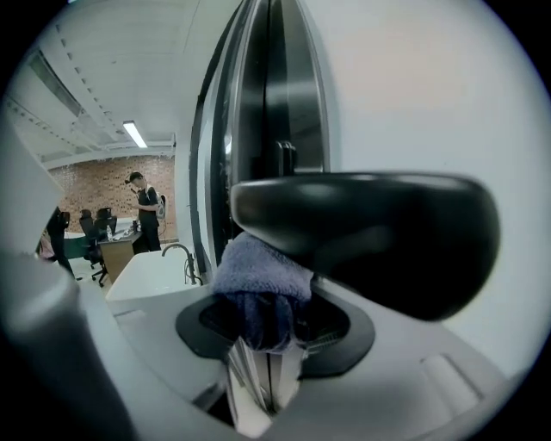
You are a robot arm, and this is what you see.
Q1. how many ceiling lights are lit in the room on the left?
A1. One

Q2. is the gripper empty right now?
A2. No, it's holding something

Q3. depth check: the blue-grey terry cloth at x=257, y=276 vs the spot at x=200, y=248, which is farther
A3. the spot at x=200, y=248

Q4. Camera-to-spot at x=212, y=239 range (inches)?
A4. 6.4 inches

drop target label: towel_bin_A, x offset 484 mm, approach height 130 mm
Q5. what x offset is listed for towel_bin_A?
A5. 484 mm

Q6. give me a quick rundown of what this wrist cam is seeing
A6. Fisheye view with the gripper holding a bluish-grey towel-like cloth in front of a tall dark and metallic vertical surface. A large glossy black rounded part sticks out across the right side, next to a pale wall or panel. On the left there's an office-like room with a brick wall, a desk, black chairs, a white basin with a faucet, and a person standing.

